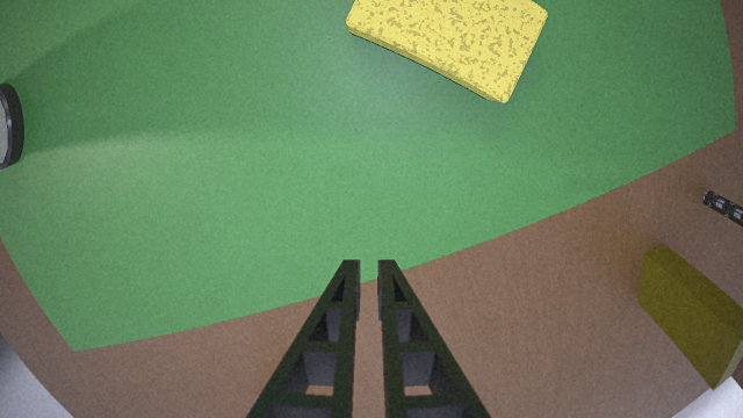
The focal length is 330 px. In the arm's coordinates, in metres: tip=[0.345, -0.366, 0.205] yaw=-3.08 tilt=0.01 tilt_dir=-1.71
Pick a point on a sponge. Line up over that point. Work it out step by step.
Sponge: at (456, 37)
Spot straight below the gripper: (368, 175)
Offset right in the image ≈ 0.045 m
Offset up in the image ≈ 0.085 m
Image right, in the arm's axes = (cos(yaw), sin(yaw)) = (cos(-3.08), sin(-3.08)) = (-0.998, -0.062)
Image up, in the arm's axes = (-sin(yaw), cos(yaw)) = (0.062, -0.998)
Move = offset right * image right + offset up * image up = 0.045 * (-0.998, -0.062) + 0.085 * (0.062, -0.998) = (-0.040, -0.088) m
Goal = tip + move = (0.345, -0.366) + (-0.040, -0.088) = (0.305, -0.454) m
Length of the move = sqrt((-0.040)^2 + (-0.088)^2) = 0.097 m
Already lined up (within 0.02 m)? 0.097 >= 0.02, so no
